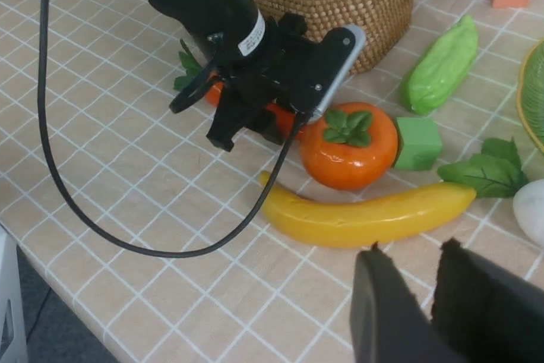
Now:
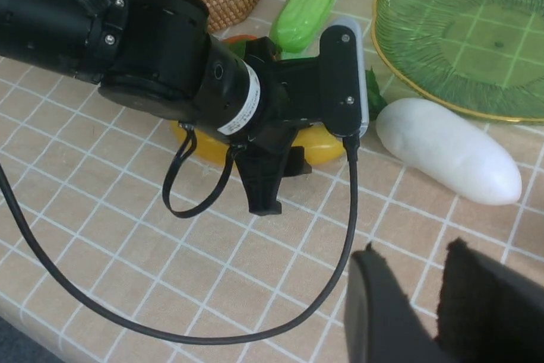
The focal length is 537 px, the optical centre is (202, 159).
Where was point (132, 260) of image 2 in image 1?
[222, 301]
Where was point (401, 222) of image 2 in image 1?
hidden
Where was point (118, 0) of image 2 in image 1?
moved
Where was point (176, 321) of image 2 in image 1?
out of view
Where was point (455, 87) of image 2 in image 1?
out of view
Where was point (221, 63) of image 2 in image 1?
moved
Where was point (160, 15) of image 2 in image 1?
moved
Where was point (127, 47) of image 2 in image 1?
moved
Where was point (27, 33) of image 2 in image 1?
moved
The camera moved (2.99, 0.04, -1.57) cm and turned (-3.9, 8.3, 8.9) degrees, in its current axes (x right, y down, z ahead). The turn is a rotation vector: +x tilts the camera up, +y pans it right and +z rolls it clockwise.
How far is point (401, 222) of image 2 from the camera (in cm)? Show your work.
Same point in image 1: hidden, so can't triangulate
Estimated depth ~ 46.2 cm
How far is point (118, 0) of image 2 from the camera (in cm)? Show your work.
Same point in image 1: it moved, so can't triangulate
Estimated depth ~ 28.4 cm
